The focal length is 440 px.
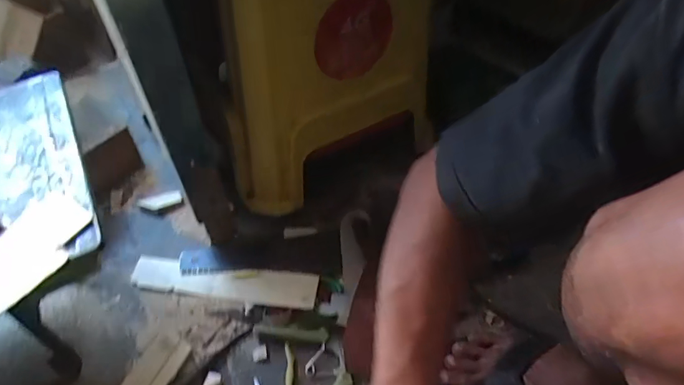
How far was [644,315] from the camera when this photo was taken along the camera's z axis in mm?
193

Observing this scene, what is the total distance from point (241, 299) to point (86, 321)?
8.46 inches

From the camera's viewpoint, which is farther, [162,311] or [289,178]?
[289,178]

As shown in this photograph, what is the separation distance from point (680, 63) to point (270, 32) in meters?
0.553

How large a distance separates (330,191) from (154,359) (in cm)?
34.5

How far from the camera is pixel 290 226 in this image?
69.0cm

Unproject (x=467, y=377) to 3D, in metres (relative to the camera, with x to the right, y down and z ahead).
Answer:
(0.143, 0.216, 0.532)

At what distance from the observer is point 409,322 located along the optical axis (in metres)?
0.371

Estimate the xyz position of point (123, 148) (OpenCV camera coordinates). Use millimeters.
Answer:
(-384, -78, 725)

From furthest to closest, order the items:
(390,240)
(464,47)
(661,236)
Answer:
(464,47) → (390,240) → (661,236)

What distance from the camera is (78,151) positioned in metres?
0.444

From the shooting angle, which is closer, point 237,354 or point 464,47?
point 237,354

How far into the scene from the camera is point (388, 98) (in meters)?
0.652

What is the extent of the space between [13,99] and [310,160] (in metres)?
0.398

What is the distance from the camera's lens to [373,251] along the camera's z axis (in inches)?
28.72

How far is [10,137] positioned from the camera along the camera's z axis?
1.516 ft

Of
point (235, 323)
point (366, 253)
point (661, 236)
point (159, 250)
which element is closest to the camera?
point (661, 236)

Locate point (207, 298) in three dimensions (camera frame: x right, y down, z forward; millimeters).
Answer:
(-187, 147, 589)

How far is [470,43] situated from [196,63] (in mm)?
551

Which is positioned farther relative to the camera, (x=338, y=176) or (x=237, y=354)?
(x=338, y=176)

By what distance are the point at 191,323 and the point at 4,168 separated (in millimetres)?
290

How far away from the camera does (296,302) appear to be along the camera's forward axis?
0.585m

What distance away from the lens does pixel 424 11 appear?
62.6 centimetres
